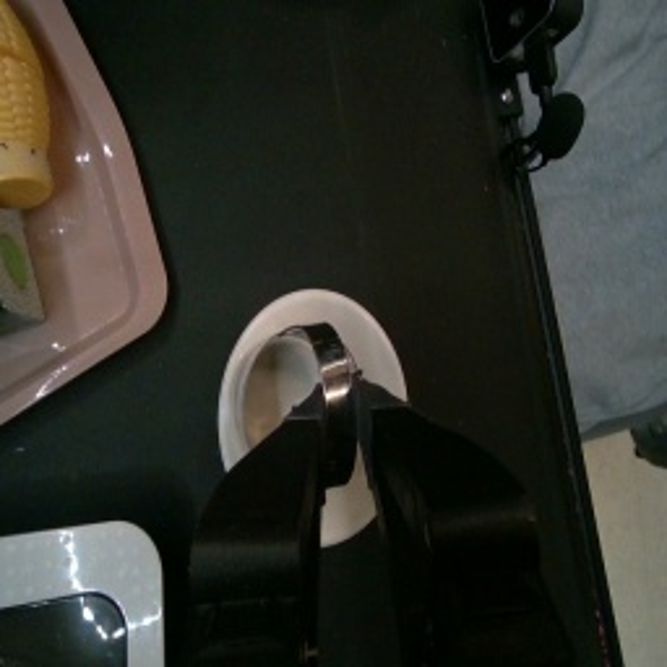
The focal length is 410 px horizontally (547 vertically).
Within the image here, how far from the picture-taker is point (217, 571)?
0.227ft

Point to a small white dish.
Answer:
(272,371)

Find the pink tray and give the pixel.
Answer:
(100,293)

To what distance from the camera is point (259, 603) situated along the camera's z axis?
6.9 centimetres
